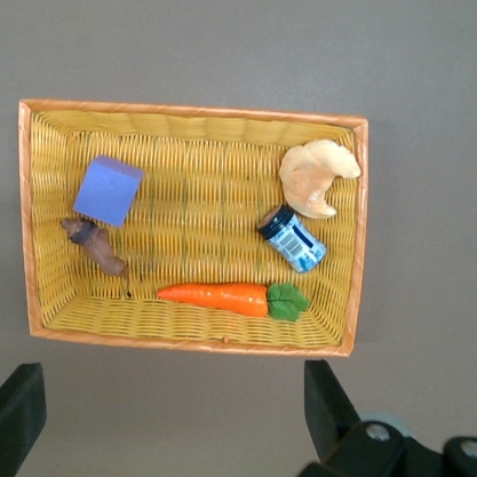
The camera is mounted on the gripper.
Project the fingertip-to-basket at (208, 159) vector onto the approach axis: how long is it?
404 mm from the fingertips.
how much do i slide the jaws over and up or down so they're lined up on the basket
I'd say 19 mm right and 72 mm up.
